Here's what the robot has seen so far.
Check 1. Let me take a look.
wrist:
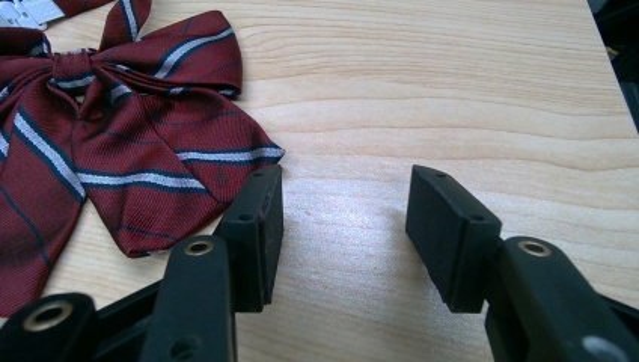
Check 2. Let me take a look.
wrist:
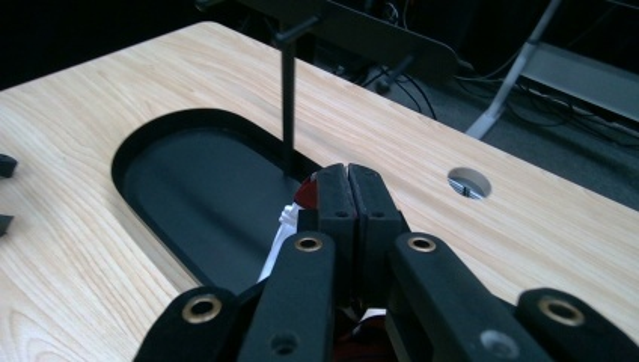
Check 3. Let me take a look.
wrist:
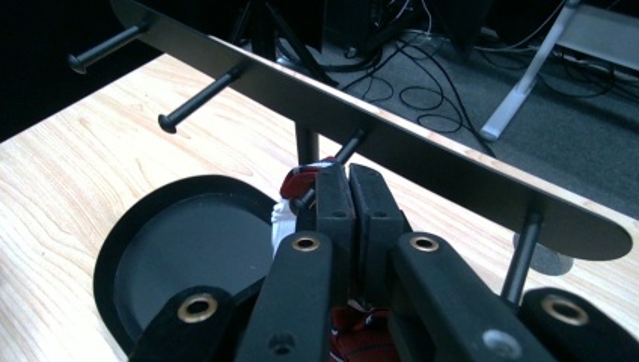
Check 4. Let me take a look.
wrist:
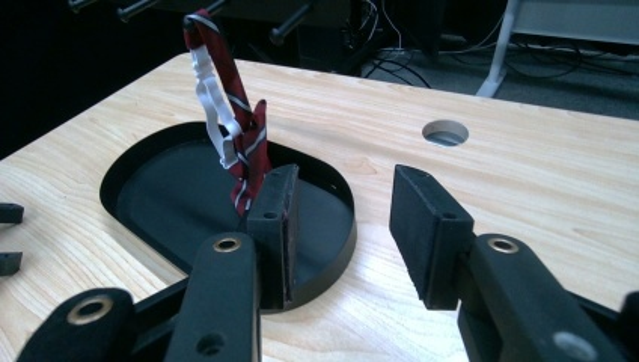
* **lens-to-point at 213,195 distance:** 0.352 m
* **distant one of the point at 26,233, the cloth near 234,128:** the point at 26,233
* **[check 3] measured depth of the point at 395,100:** 1.465 m
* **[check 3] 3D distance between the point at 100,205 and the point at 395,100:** 1.325 m
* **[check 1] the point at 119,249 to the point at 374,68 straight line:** 0.124 m
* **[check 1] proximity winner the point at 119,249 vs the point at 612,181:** the point at 119,249
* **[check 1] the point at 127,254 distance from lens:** 0.101 m
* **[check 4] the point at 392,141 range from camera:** 0.375 m
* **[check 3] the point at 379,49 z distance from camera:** 1.650 m
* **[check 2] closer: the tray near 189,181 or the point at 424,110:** the tray near 189,181
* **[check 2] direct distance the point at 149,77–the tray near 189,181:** 0.233 m
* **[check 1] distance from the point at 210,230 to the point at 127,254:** 0.026 m
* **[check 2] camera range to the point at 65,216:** 0.309 m
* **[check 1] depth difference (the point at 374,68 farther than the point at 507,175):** 0.027 m
